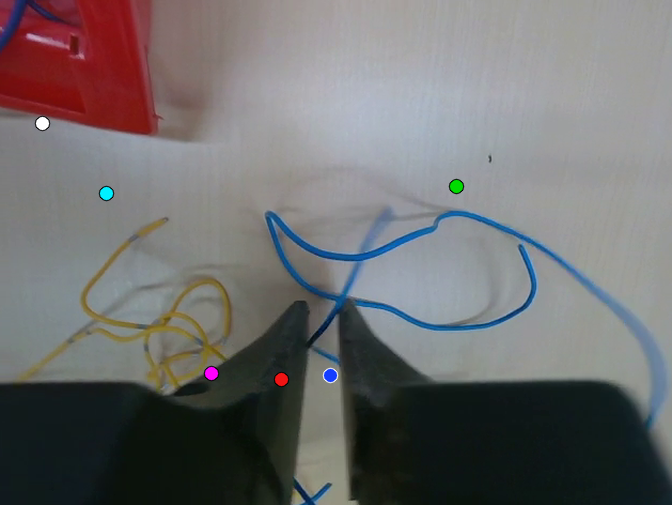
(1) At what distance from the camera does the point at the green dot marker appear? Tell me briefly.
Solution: That's 6.5in.
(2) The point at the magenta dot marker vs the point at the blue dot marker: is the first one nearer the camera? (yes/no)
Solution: Yes
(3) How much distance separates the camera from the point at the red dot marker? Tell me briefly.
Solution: The camera is 3.2in from the point at the red dot marker.
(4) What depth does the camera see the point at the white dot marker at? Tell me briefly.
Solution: Somewhere near 5.3in.
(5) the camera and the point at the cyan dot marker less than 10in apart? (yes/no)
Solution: Yes
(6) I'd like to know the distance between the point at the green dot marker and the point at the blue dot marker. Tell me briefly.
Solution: It comes to 3.6in.
